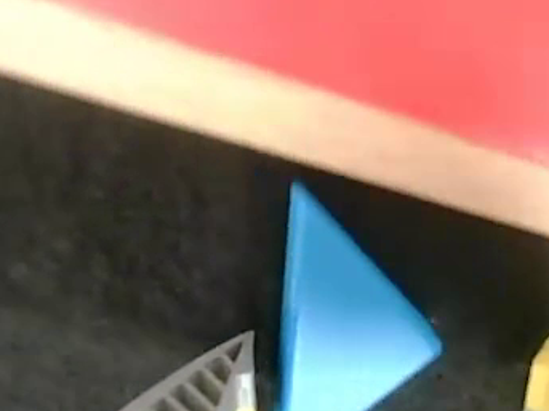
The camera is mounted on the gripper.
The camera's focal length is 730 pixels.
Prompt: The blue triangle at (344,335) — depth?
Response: 11.1 centimetres

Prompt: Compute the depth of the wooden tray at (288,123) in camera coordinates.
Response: 10.4 centimetres

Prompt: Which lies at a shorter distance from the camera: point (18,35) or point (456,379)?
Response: point (18,35)

